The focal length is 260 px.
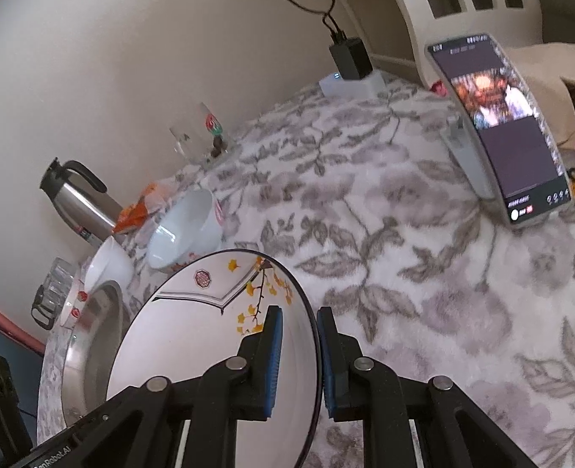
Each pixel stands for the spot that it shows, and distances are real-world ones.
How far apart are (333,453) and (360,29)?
0.687m

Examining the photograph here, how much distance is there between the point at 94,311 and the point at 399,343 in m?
0.418

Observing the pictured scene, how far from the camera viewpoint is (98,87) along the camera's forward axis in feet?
1.400

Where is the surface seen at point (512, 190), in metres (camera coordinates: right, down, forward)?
(0.161, -0.034, 0.133)

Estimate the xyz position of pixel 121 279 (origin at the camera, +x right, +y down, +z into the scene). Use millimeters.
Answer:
(-288, 76, 381)

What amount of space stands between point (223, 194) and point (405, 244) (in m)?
0.277

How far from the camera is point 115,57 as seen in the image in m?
0.396

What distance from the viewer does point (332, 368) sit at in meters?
0.076

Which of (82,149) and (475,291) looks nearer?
(475,291)

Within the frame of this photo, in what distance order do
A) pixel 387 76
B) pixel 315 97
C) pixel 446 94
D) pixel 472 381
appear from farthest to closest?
pixel 315 97 > pixel 387 76 > pixel 446 94 > pixel 472 381

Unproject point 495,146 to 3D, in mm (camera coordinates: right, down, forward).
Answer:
(150, -66, 136)

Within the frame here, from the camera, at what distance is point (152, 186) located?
49.6 centimetres

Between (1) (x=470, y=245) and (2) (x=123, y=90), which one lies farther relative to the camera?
(2) (x=123, y=90)

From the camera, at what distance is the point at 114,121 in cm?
49.6

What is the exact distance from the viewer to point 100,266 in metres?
0.421

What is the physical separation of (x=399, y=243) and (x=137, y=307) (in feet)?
1.172

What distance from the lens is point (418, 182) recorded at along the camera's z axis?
21.5cm

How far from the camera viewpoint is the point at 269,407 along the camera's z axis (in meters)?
0.064

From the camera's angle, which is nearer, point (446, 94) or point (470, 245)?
point (470, 245)

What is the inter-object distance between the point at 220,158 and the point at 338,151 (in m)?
0.249

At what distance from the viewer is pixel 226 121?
56.7 cm

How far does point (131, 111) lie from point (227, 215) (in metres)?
0.429

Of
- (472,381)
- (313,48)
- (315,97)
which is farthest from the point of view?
(313,48)
